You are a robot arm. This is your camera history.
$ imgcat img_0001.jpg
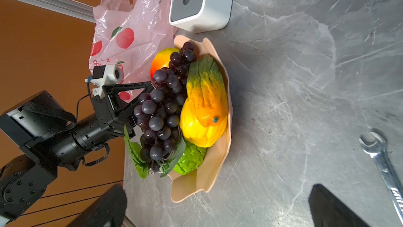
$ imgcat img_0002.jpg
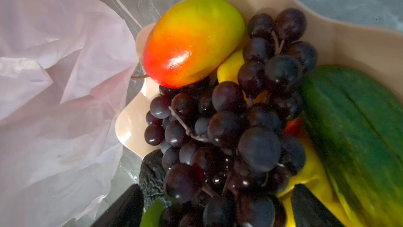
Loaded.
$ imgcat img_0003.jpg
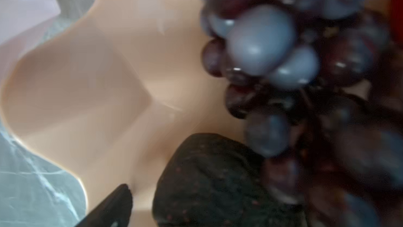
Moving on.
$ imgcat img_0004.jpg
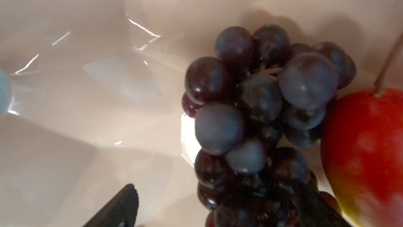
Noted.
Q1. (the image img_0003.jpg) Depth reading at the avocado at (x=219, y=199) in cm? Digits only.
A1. 7.1

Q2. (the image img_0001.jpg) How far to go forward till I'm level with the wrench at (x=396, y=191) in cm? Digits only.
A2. 4.2

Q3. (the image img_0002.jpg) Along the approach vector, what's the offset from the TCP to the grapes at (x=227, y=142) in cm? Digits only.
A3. 0.9

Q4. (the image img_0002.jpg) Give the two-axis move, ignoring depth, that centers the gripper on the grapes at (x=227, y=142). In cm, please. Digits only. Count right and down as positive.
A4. (0.3, -2.5)

